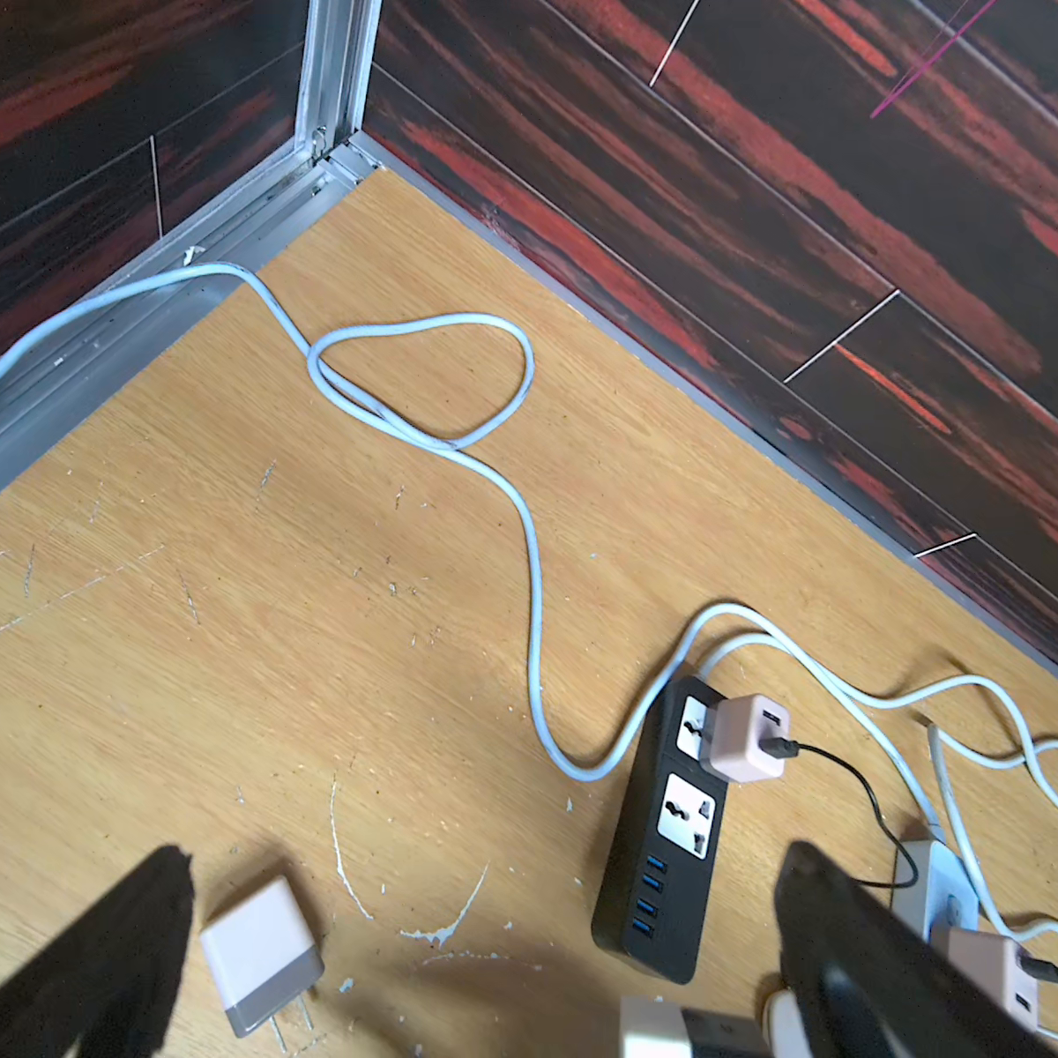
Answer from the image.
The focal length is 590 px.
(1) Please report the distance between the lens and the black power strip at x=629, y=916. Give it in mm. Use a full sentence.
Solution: The camera is separated from the black power strip at x=629, y=916 by 318mm.
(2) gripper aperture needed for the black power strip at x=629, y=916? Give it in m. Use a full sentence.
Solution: The black power strip at x=629, y=916 is roughly 0.059m across.
